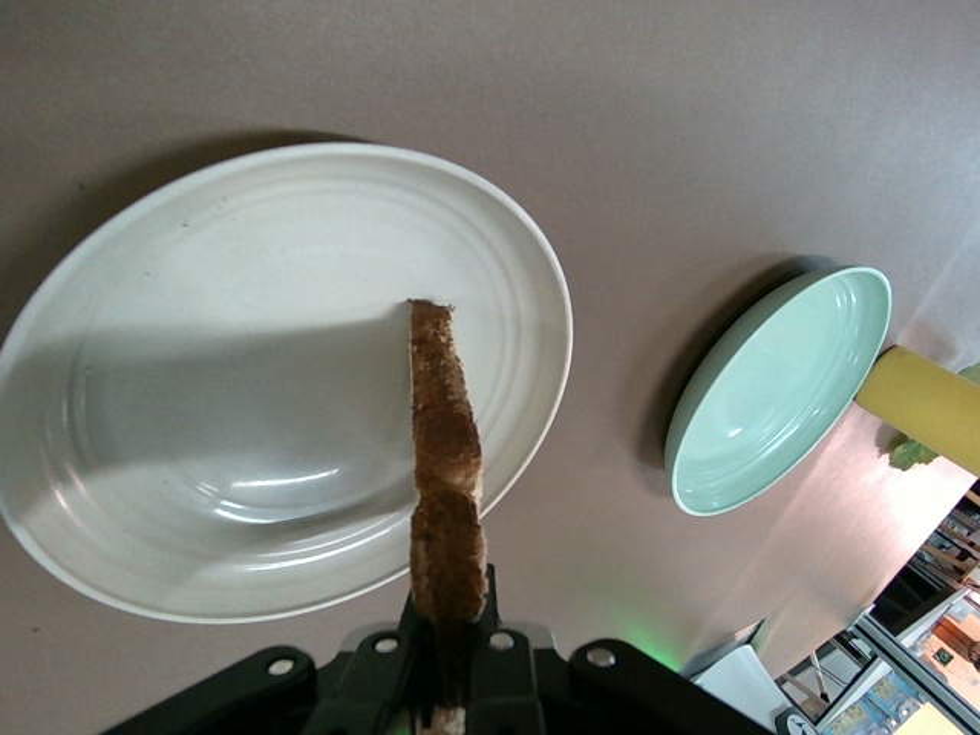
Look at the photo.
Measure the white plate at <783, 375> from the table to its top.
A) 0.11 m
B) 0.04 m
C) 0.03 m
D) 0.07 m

C

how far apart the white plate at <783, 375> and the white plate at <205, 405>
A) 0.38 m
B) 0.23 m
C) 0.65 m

A

